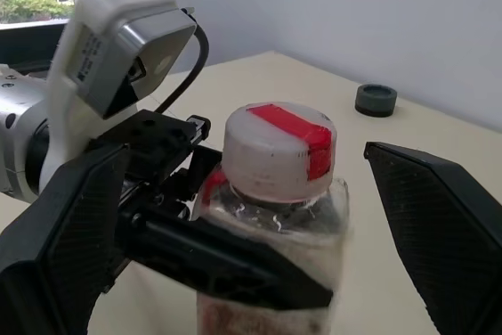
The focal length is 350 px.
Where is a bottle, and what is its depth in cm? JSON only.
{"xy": [273, 192], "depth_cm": 10.6}
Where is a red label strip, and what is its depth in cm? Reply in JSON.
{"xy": [317, 136], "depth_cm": 10.4}
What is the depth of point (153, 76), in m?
0.140
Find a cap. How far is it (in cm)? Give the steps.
Location: (279, 147)
Edge pixels: (224, 145), (334, 158)
Size in pixels = √((334 - 224)² + (158 - 145)²) = 111 px
Actual size ≈ 3.4 cm
Distance = focal length · actual size / size in pixels = 350 · 3.4 / 111 = 10.7 cm
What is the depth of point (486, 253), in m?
0.060
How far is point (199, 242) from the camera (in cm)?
11.2
